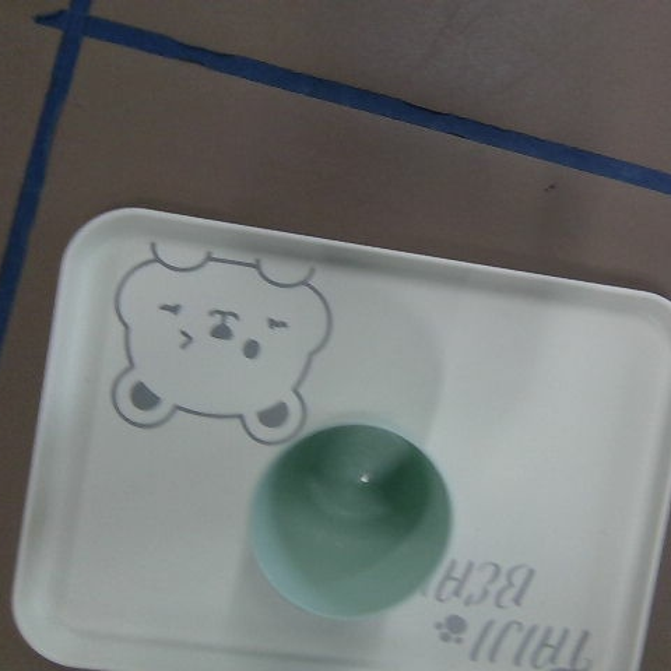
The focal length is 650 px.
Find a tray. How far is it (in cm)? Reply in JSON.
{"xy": [541, 387], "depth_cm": 32.9}
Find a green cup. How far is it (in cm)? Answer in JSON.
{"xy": [351, 503], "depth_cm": 31.8}
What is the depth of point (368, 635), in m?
0.328
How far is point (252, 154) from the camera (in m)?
0.313
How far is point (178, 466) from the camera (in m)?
0.316
